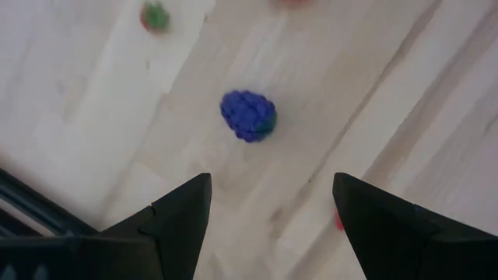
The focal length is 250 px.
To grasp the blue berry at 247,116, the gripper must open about 60 mm.
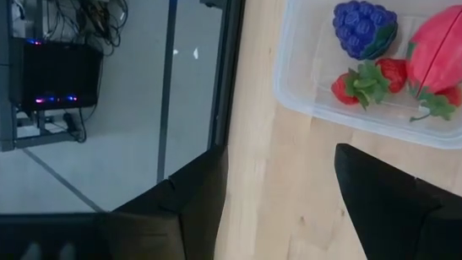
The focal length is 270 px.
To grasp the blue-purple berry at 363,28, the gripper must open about 49 mm.
